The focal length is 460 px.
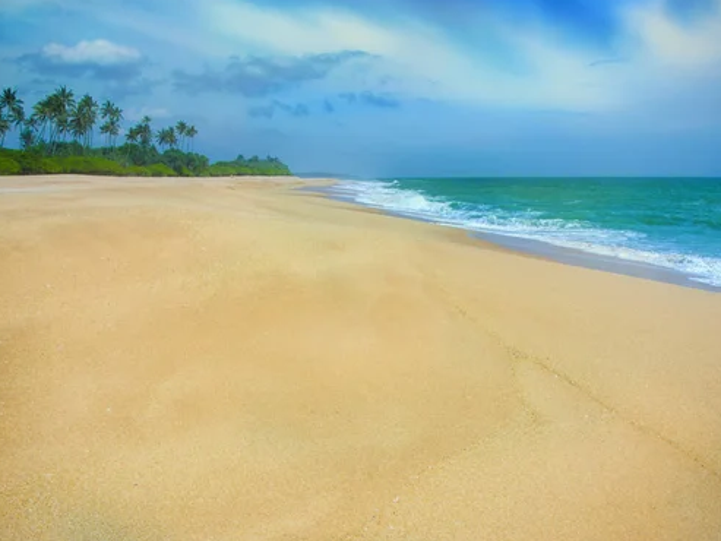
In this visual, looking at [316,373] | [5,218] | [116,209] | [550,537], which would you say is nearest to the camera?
[550,537]

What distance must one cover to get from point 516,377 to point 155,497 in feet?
10.5

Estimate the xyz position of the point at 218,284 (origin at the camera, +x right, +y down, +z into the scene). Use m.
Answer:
(-1.78, 0.17, 5.70)

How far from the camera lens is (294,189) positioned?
49835mm

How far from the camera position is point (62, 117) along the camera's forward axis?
64.5m

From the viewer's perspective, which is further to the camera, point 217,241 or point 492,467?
point 217,241

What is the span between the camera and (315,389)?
3.98 m

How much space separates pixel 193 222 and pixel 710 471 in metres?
7.25

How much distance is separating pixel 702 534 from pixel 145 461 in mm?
3547

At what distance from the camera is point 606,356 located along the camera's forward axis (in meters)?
5.05

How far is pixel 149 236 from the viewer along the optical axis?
6815mm

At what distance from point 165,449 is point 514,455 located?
249 cm

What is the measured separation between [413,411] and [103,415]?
2426 millimetres

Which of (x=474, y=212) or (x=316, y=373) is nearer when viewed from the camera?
(x=316, y=373)

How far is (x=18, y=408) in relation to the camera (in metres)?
3.47

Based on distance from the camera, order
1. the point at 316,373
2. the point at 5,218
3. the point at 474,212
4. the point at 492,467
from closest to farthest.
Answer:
the point at 492,467
the point at 316,373
the point at 5,218
the point at 474,212

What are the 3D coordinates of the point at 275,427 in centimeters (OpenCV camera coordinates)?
(-65, 120, 349)

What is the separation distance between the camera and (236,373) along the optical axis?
4.09 m

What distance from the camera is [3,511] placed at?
2.67m

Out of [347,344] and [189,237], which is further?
[189,237]

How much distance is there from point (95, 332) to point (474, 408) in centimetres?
366

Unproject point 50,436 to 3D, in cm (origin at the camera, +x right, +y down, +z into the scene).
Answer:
(-223, 119, 325)

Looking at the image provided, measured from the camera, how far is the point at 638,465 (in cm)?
333
